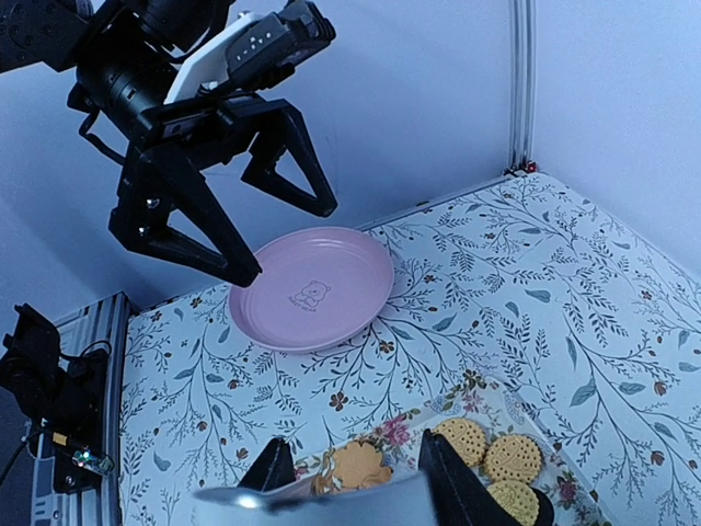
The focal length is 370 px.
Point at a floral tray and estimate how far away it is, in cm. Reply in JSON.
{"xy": [480, 400], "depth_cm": 30.6}
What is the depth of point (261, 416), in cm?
33.2
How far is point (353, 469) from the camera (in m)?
0.26
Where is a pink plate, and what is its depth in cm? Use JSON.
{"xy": [324, 284], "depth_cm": 44.9}
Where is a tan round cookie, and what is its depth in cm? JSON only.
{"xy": [512, 459], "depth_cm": 24.8}
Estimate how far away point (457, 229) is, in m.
0.49
